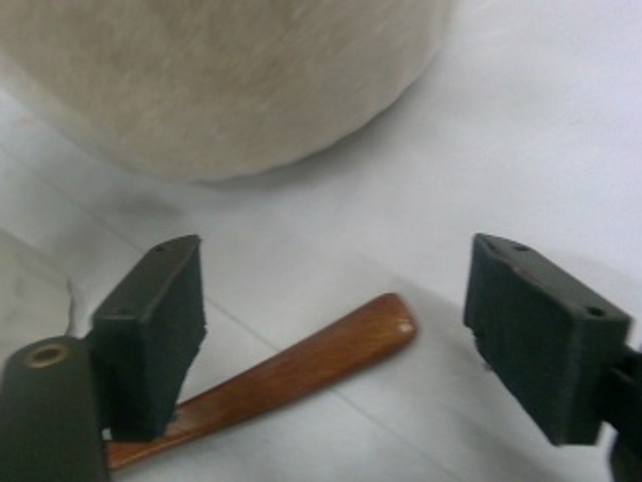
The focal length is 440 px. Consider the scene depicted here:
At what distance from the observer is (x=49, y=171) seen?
0.629 feet

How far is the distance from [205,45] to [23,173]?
0.505ft

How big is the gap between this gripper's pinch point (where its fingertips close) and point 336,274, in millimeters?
23

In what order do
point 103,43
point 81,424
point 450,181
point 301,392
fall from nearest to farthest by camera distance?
1. point 81,424
2. point 103,43
3. point 301,392
4. point 450,181

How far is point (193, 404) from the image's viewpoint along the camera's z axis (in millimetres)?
122

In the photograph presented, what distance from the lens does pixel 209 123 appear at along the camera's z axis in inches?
4.50

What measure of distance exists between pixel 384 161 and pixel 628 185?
0.070 meters

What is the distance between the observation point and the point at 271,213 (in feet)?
0.494

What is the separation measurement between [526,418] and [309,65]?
10.1 cm

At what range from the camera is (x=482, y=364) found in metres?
0.115

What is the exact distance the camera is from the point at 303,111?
0.120 metres

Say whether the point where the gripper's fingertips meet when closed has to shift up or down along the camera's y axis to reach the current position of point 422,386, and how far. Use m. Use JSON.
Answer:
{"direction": "down", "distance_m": 0.030}

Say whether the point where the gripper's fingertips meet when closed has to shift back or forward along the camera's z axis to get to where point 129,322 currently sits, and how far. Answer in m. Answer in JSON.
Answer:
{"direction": "back", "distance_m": 0.048}

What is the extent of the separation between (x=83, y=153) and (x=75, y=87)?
10.1 centimetres

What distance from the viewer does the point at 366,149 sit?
15.4 centimetres

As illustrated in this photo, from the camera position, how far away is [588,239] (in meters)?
0.123

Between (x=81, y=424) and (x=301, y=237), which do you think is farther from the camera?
(x=301, y=237)

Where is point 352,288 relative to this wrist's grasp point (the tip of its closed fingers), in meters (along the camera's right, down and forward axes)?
(0.007, 0.006, 0.019)

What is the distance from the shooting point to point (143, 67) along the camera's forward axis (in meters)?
0.096

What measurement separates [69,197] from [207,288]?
0.285ft

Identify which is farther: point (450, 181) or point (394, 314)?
point (450, 181)

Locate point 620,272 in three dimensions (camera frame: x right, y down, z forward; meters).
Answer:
(0.078, 0.008, 0.118)

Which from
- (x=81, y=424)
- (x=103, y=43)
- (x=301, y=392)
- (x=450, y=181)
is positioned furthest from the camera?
(x=450, y=181)

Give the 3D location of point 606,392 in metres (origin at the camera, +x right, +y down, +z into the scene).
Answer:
(0.043, 0.023, 0.068)

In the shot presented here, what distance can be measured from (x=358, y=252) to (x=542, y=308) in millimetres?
69

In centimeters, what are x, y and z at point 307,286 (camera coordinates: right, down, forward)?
(-0.4, 1.4, 13.5)

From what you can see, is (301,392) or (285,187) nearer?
(301,392)
